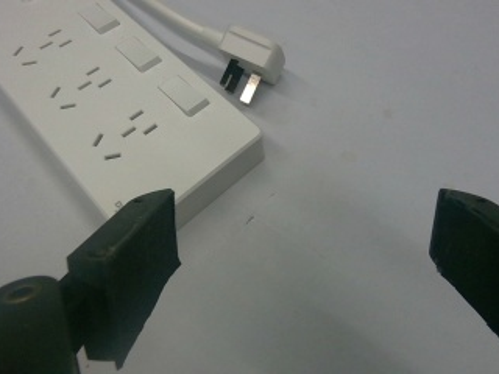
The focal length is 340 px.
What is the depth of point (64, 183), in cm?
18.9
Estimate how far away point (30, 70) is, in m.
0.194
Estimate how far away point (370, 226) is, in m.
0.181
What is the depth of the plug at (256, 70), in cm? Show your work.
Real size ≈ 3.5 cm
Edges: (225, 55), (277, 81)
Apparent size = sqrt((277 - 225)^2 + (81 - 55)^2) = 58 px
Distance from the camera = focal length * real size / apparent size = 340 * 3.5 / 58 = 20.5 cm
